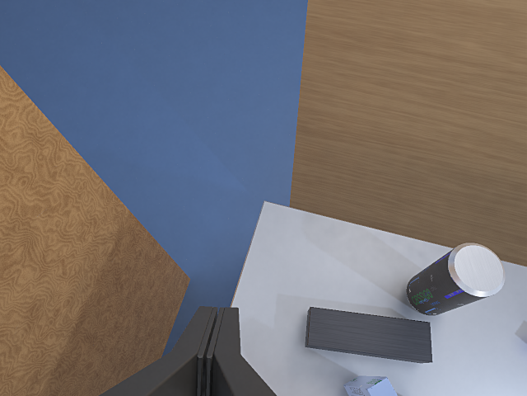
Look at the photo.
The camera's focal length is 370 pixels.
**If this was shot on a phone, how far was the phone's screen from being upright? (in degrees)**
~64 degrees

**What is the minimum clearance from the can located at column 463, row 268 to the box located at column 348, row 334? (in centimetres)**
~1.5 cm

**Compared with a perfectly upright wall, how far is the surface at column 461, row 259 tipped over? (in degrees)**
~90 degrees

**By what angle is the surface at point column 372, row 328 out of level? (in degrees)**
~0 degrees

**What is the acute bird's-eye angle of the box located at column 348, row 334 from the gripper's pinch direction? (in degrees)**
~6 degrees

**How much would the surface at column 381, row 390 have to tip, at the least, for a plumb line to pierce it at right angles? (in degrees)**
~0 degrees

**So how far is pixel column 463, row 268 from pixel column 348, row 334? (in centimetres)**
~14.6 cm

